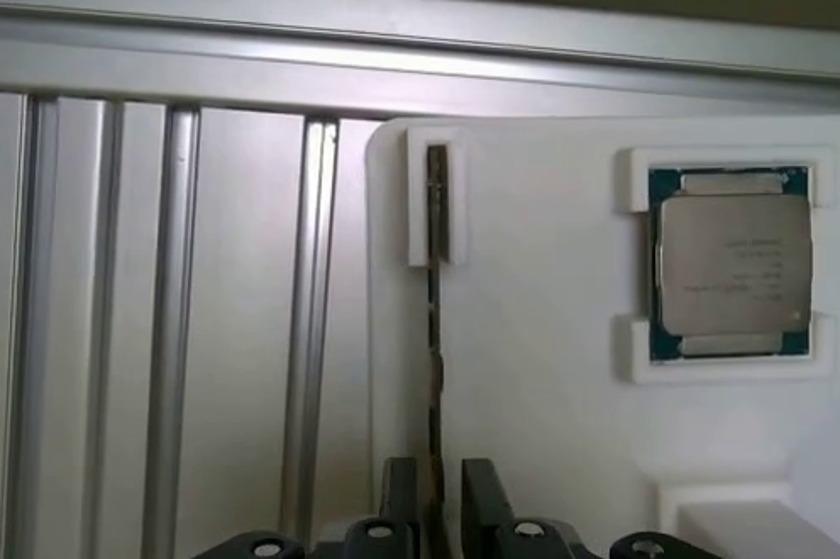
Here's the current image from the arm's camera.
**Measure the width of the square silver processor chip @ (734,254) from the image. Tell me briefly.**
Something like 1.7 inches.

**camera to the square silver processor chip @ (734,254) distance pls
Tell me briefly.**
Depth: 7.1 inches.

